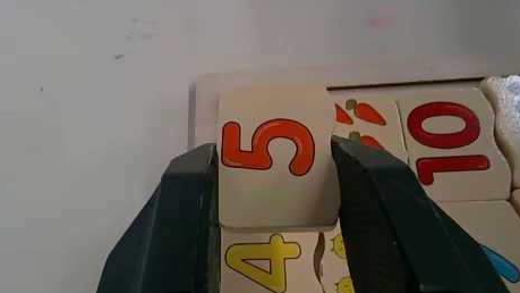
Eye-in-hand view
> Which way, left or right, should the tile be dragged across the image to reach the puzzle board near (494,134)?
right
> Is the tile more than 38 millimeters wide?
no
